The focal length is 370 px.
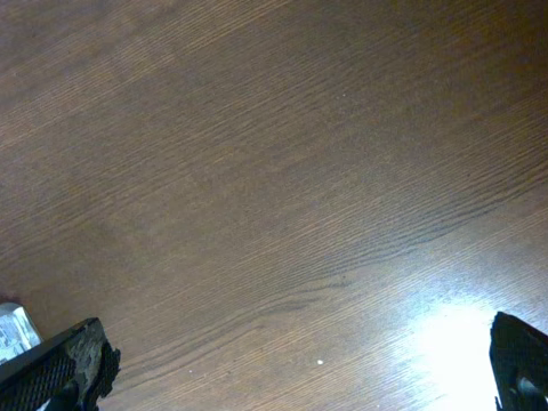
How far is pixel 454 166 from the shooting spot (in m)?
0.365

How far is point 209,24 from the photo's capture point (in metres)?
0.361

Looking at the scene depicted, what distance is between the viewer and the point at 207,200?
0.369 metres

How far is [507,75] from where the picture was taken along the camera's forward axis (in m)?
0.359

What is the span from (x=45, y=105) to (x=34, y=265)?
0.520ft

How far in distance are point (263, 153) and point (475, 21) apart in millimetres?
248

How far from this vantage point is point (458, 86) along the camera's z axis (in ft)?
1.183

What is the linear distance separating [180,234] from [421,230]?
0.241m

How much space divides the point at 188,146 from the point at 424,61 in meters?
0.247

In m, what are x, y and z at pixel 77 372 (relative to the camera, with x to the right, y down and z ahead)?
(-0.042, 0.036, 0.081)

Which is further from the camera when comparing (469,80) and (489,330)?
(469,80)

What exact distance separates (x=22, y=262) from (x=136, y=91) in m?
0.204

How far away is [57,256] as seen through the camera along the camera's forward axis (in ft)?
1.224

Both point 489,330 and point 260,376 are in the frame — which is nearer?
point 489,330

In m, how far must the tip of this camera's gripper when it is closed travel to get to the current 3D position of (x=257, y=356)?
0.306

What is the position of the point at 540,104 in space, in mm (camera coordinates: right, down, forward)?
(268, -101, 360)

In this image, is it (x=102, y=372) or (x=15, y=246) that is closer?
(x=102, y=372)

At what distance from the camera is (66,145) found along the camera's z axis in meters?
0.368

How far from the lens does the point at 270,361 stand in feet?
1.236

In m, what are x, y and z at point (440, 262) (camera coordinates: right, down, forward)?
(0.169, 0.057, 0.370)

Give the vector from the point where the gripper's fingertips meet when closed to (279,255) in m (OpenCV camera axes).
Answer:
(0.003, 0.015, 0.276)

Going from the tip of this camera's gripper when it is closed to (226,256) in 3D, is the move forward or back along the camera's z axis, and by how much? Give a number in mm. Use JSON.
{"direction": "forward", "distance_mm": 277}

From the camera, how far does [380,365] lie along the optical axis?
0.376 meters

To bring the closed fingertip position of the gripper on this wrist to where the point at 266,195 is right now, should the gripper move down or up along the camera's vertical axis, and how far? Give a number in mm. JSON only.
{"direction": "up", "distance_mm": 44}

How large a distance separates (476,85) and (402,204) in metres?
0.140
